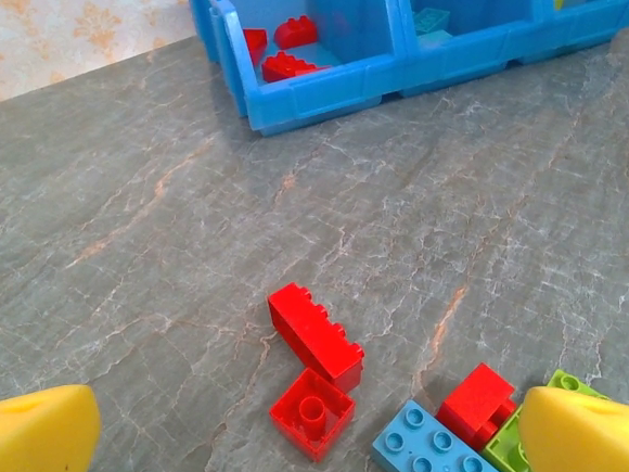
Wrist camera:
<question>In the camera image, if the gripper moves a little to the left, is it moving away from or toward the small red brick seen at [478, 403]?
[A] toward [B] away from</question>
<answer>B</answer>
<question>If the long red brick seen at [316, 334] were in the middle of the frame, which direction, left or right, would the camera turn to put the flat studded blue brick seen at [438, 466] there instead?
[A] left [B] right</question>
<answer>B</answer>
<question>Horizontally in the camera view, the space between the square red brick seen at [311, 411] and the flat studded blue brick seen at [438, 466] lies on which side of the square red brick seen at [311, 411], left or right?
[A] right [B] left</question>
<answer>A</answer>
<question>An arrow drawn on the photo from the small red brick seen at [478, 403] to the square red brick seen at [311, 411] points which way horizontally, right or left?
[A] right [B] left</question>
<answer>B</answer>
